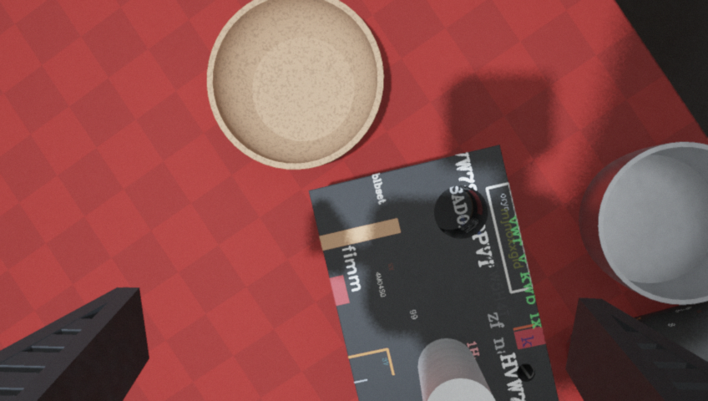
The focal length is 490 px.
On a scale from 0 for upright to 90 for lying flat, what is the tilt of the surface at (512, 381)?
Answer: ~90 deg
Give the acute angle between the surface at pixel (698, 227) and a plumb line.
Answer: ~90 deg
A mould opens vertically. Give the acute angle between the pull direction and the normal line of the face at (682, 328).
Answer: ~53 deg
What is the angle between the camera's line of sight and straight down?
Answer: ~5 deg
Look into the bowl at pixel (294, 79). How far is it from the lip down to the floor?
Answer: ~0.03 meters
